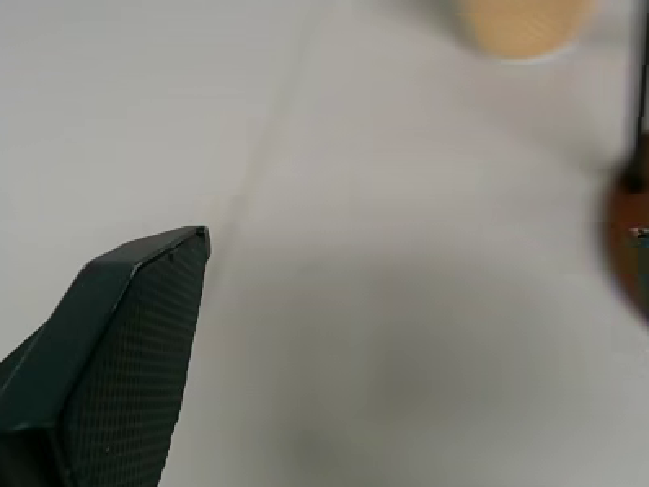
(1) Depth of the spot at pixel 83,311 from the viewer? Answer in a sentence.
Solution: The photo places the spot at pixel 83,311 at a depth of 0.071 metres.
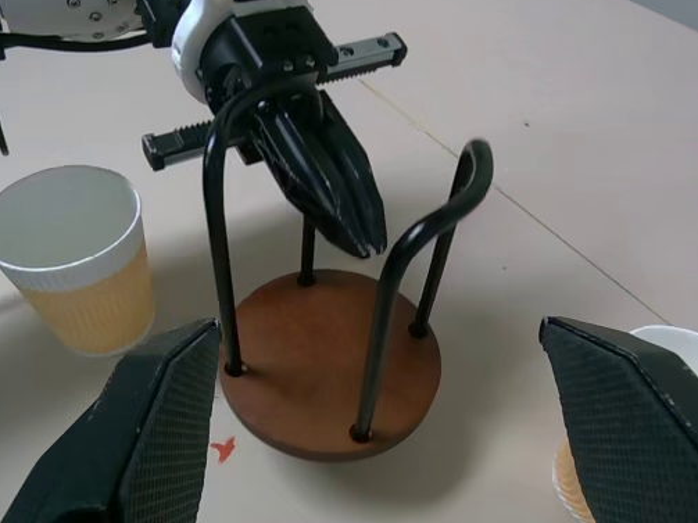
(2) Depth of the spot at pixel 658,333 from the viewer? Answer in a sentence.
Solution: The photo places the spot at pixel 658,333 at a depth of 0.241 metres.
